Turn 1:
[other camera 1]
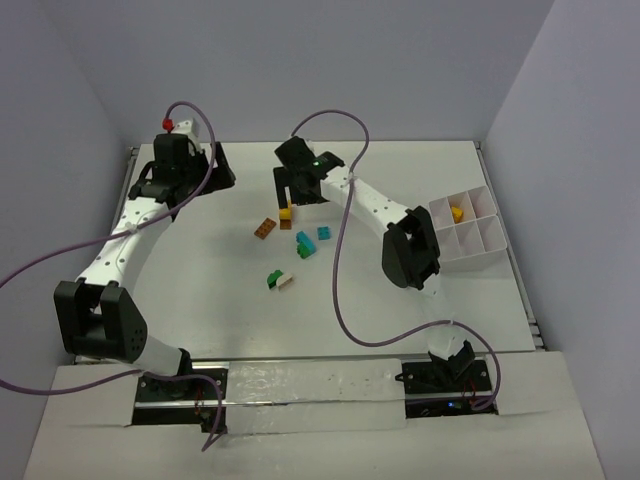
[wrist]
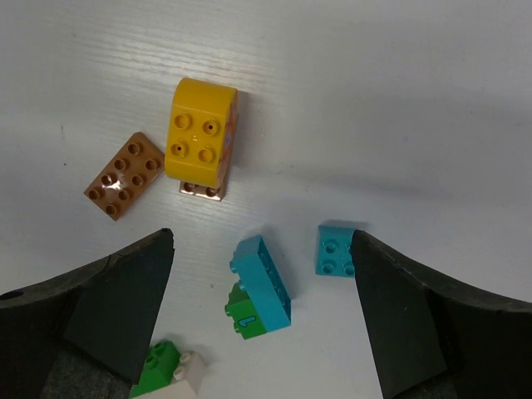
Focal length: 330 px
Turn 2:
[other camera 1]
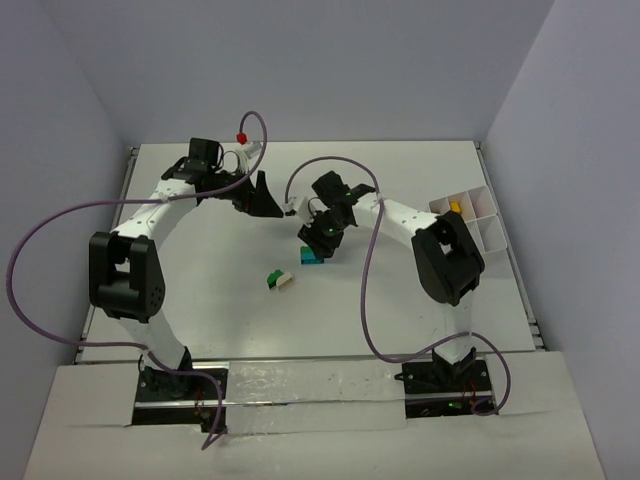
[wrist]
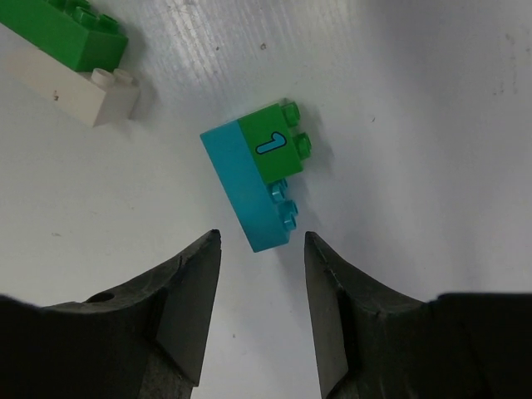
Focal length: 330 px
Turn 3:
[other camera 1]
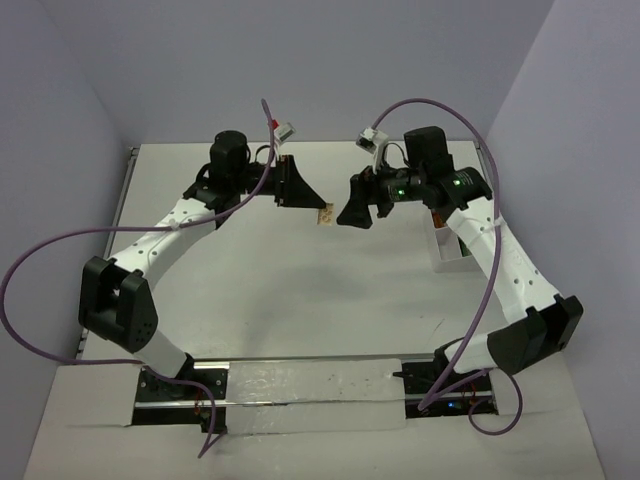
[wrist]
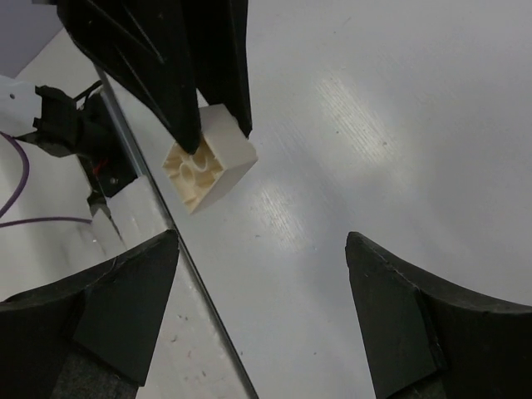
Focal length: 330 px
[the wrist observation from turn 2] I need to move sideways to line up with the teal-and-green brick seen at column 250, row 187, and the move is 0.5 cm to the left.
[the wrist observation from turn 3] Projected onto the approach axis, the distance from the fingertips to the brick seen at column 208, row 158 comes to 2.5 cm.
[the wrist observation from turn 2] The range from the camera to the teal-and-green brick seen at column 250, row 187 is 15.0 cm.
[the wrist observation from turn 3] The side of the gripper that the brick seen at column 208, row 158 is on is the left.
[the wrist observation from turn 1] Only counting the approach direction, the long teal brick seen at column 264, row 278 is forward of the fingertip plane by 2.1 cm.
